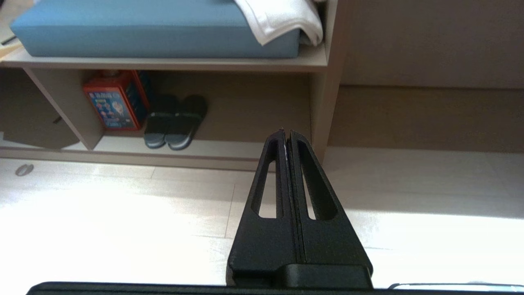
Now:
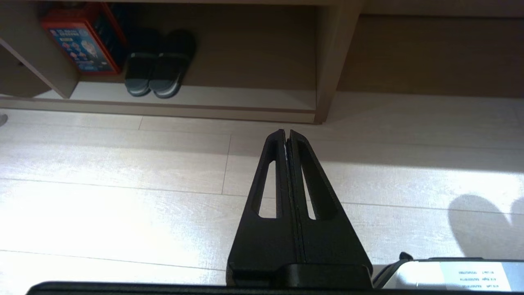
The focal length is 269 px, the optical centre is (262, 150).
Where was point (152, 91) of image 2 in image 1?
[167, 144]
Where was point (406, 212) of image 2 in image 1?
[401, 255]
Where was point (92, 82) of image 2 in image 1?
[114, 136]
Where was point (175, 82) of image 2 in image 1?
[187, 137]
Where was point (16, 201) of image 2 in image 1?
[27, 243]
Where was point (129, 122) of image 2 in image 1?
[143, 172]
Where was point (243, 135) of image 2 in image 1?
[246, 183]
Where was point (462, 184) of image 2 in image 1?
[451, 228]
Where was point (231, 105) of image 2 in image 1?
[236, 156]
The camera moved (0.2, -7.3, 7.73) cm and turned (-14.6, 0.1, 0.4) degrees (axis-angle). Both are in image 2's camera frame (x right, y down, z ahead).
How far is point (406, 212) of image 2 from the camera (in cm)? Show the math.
Match in image 1: (401, 255)
Lens distortion: small
With the camera's turn undone = (401, 255) rotated by (14.6, -0.1, -0.4) degrees = (392, 181)
Disparity in y = 181 - 212 = -31 px
Pixels from centre = 181 - 150 = 31 px
Depth = (focal length * move down - pixels from centre * move ahead) / disparity = (269 * (-7.3) - 31 * 7.73) / (-31) = (-1963.7 - 239.63) / (-31) = -2203.33 / (-31) = 71.1 cm
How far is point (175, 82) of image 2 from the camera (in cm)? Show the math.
Match in image 1: (187, 137)
Lens distortion: small
With the camera's turn undone = (187, 137) rotated by (14.6, -0.1, -0.4) degrees = (183, 66)
Disparity in y = 66 - 82 = -16 px
Pixels from centre = 66 - 150 = -84 px
Depth = (focal length * move down - pixels from centre * move ahead) / disparity = (269 * (-7.3) - (-84) * 7.73) / (-16) = (-1963.7 - (-649.32)) / (-16) = -1314.38 / (-16) = 82.1 cm
